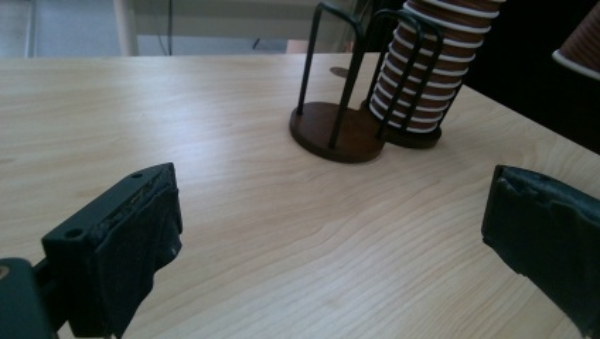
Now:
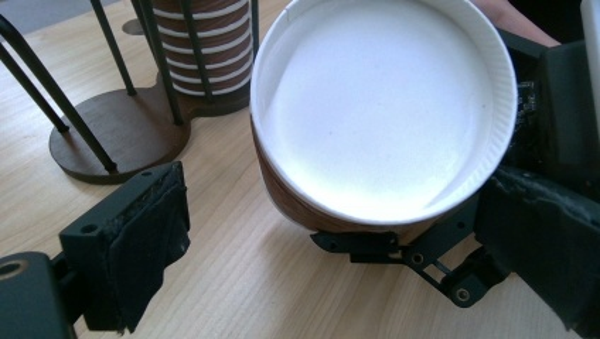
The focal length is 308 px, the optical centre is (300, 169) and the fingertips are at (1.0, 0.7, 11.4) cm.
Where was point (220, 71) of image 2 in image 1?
[420, 114]
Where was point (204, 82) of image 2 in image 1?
[407, 118]
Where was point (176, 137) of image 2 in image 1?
[374, 147]
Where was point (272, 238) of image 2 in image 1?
[452, 237]
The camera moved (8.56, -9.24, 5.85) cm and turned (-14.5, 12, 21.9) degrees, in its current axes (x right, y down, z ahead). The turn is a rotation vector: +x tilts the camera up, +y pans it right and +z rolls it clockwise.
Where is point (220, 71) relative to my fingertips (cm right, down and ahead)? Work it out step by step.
Same point in image 1: (420, 114)
Lens distortion: small
Corrected for the turn = (420, 114) rotated by (14.5, -12, -21.9) degrees = (314, 3)
Parallax in x = 314 - 220 = 94 px
Pixels from centre = 314 - 300 = 14 px
Depth = (focal length * move right - pixels from centre * move ahead) / parallax = (308 * 8.56 - 14 * 5.85) / 94 = (2636.48 - 81.9) / 94 = 2554.58 / 94 = 27.2 cm
Right of the camera = (x - centre x) * depth / focal length = (220 - 300) * 27.2 / 308 = -7.1 cm
Down from the camera = (y - centre y) * depth / focal length = (71 - 169) * 27.2 / 308 = -8.7 cm
Offset = (right, down, depth) - fingertips = (-7.1, -8.7, 27.2) - (1.0, 0.7, 11.4) = (-8.1, -9.4, 15.8) cm
Would the fingertips close on that exact spot? no
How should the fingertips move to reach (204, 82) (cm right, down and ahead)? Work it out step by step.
Same point in image 1: (407, 118)
Lens distortion: small
Corrected for the turn = (407, 118) rotated by (14.5, -12, -21.9) degrees = (303, 11)
Parallax in x = 303 - 204 = 99 px
Pixels from centre = 303 - 300 = 3 px
Depth = (focal length * move right - pixels from centre * move ahead) / parallax = (308 * 8.56 - 3 * 5.85) / 99 = (2636.48 - 17.55) / 99 = 2618.93 / 99 = 26.5 cm
Right of the camera = (x - centre x) * depth / focal length = (204 - 300) * 26.5 / 308 = -8.3 cm
Down from the camera = (y - centre y) * depth / focal length = (82 - 169) * 26.5 / 308 = -7.5 cm
Offset = (right, down, depth) - fingertips = (-8.3, -7.5, 26.5) - (1.0, 0.7, 11.4) = (-9.3, -8.2, 15.1) cm
Would the fingertips close on that exact spot? no
